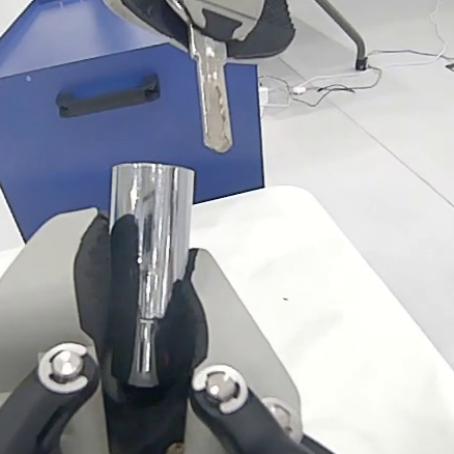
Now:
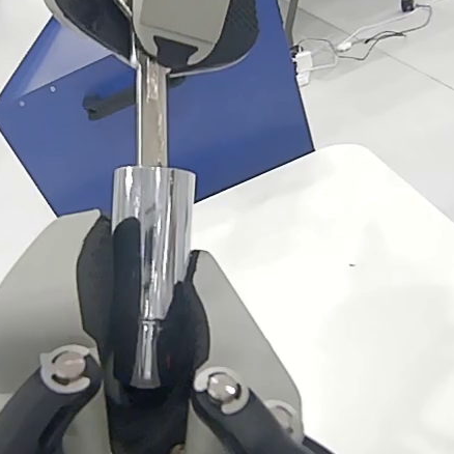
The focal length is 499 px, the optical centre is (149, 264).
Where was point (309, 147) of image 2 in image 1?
[260, 183]
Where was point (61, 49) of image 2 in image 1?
[40, 37]
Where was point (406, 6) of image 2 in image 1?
[360, 65]
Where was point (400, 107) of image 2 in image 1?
[340, 156]
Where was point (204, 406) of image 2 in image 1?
on the gripper
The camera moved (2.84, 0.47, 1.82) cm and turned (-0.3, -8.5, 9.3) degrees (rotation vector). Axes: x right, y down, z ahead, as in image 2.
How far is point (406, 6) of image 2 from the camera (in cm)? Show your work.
Same point in image 1: (360, 65)
Lens distortion: too large to triangulate
Depth by eye ~ 228.1 cm
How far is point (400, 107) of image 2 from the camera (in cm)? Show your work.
Same point in image 1: (340, 156)
Lens distortion: too large to triangulate
Depth by eye ~ 176.3 cm
